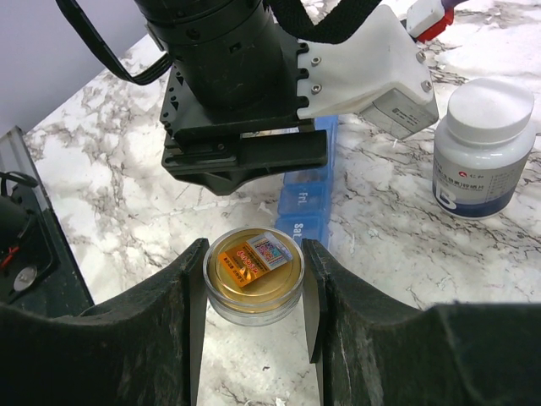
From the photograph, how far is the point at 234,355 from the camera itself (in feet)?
0.79

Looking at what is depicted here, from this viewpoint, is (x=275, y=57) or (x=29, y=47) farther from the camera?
(x=29, y=47)

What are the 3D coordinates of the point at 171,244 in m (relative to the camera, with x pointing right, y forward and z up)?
(-0.096, 0.317, -0.038)

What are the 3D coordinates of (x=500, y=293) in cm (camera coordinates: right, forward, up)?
(13.9, 20.1, -5.4)

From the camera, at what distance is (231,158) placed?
193 mm

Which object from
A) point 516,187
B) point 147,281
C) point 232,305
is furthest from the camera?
point 516,187

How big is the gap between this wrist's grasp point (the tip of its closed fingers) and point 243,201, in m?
0.17

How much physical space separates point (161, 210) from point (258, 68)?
22.4cm

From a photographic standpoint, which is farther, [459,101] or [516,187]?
[516,187]

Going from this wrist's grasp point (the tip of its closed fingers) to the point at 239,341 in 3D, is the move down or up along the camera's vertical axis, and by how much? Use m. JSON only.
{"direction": "down", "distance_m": 0.082}

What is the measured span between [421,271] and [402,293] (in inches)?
0.79

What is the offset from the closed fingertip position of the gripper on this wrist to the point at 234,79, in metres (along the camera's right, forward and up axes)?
(-0.012, 0.017, 0.080)

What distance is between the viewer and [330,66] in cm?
17.5

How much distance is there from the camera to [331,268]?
10.5 cm

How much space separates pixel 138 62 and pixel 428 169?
50.6 centimetres

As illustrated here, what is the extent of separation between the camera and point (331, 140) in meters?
0.28

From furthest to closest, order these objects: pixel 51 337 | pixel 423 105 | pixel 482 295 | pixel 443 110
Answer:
pixel 443 110
pixel 482 295
pixel 423 105
pixel 51 337

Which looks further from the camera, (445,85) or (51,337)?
(445,85)

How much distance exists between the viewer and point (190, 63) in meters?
0.16

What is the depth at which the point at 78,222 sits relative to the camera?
38.8cm

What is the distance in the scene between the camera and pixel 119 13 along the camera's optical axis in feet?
1.96

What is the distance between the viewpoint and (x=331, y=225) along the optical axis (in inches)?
10.50

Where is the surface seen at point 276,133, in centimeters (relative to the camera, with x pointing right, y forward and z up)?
(0.3, 20.3, 4.3)

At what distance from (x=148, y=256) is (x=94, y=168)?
0.621ft

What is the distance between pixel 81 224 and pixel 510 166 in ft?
1.34

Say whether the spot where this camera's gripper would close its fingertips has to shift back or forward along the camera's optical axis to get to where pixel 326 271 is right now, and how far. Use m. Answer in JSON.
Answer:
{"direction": "back", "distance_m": 0.047}

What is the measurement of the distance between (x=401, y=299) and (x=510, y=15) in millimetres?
300
